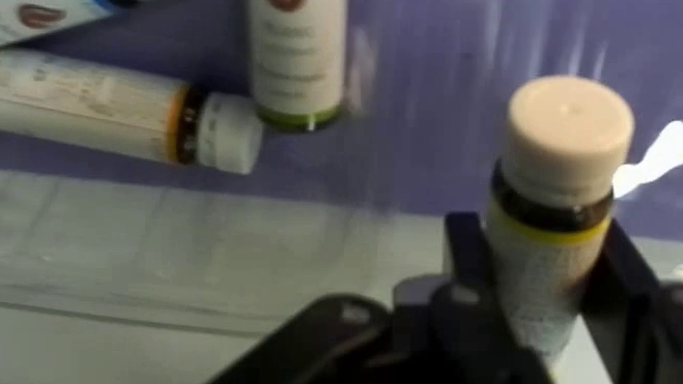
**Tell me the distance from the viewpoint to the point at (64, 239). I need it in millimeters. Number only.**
269

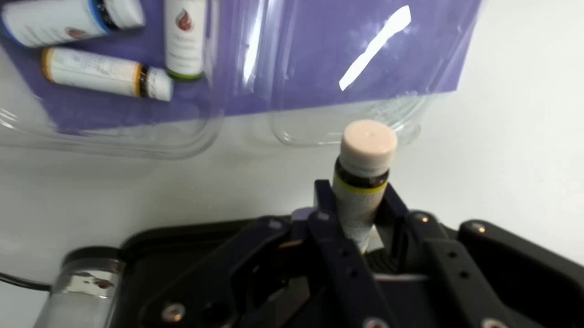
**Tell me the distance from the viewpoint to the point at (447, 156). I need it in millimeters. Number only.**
334

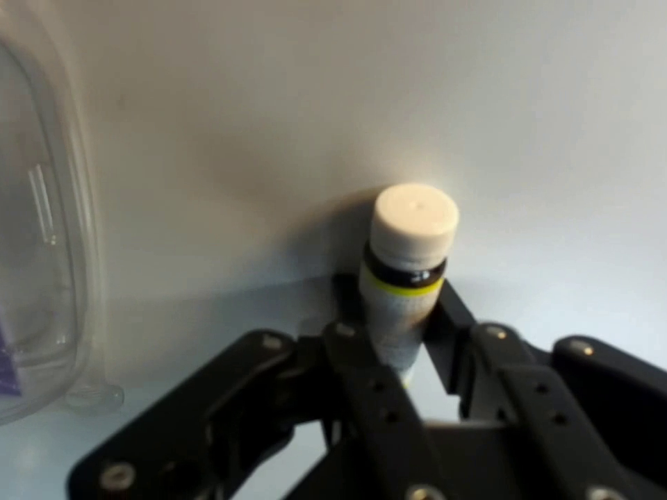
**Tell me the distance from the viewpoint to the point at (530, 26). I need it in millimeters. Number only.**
115

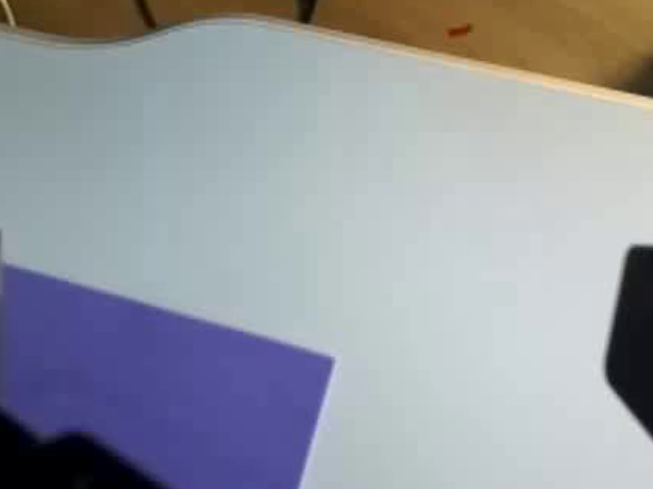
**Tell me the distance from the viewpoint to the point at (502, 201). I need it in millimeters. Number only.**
496

